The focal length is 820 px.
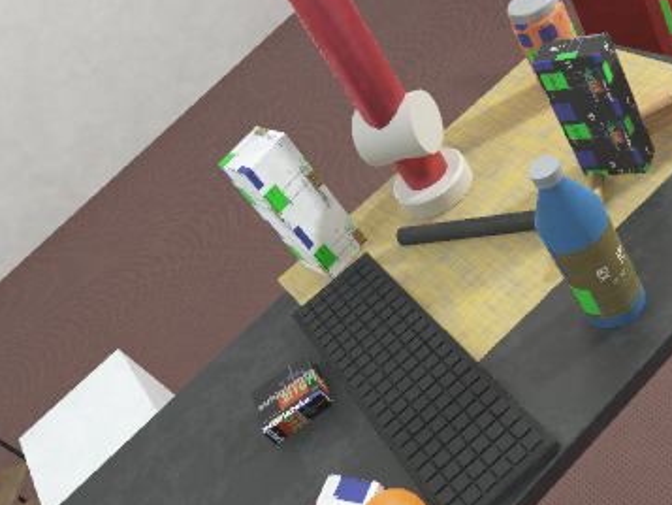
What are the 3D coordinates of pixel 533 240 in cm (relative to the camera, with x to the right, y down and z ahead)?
(23.6, -1.4, 96.6)

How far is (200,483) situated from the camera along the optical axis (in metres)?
1.00

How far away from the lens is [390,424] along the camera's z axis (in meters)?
0.87

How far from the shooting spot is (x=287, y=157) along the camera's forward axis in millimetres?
1044

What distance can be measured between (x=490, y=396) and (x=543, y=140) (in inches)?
16.27

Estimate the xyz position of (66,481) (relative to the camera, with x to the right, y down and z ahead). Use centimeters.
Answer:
(-58.8, 50.8, 192.2)

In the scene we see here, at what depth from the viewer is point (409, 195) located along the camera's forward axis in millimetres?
1104

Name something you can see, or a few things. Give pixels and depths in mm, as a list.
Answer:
- keyboard [424,394]: 879 mm

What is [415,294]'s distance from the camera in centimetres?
101.7

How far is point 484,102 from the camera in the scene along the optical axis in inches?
48.06

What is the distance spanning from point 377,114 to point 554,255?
344 mm

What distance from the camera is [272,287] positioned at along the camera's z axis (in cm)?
291.0

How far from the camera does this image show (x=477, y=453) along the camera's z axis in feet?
2.59

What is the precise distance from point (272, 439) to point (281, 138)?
0.36 m
